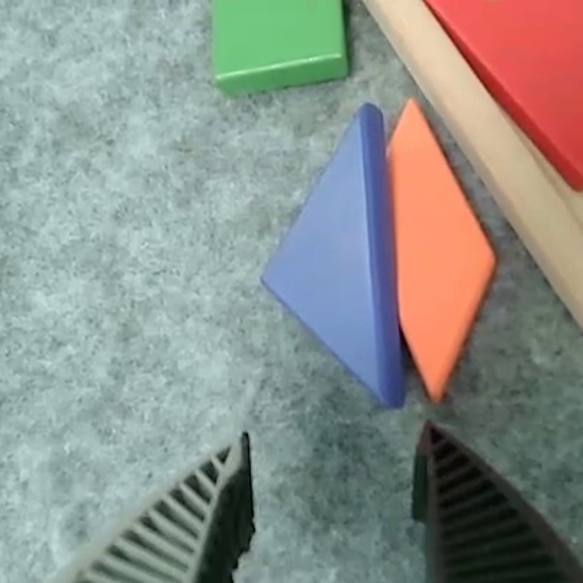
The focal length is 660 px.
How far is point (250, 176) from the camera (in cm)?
16.6
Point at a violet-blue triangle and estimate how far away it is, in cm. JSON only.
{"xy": [338, 274], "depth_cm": 13.7}
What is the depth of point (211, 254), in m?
0.16
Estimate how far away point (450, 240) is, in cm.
13.6
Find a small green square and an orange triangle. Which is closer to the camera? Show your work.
Small green square: at (279, 35), depth ≈ 16.4 cm
Orange triangle: at (434, 263), depth ≈ 13.6 cm
Comparison: 13.6 < 16.4
Closer to the camera: orange triangle
